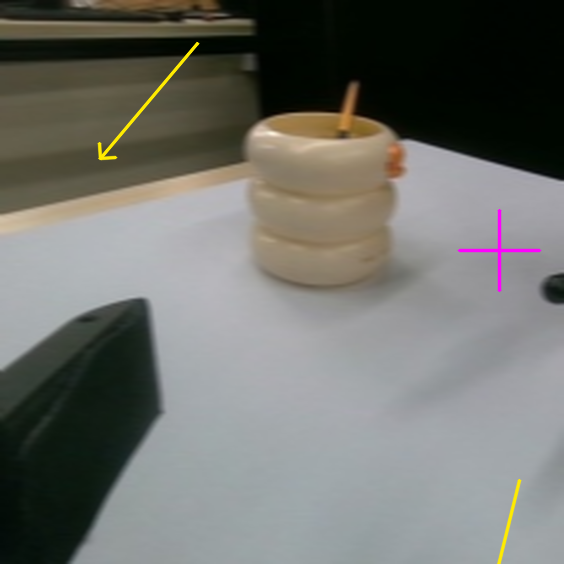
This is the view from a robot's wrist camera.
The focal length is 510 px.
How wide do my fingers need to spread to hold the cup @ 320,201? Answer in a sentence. In reality, the cup @ 320,201 is 96 mm wide.
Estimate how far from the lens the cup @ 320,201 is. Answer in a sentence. In this image, the depth of the cup @ 320,201 is roughly 316 mm.
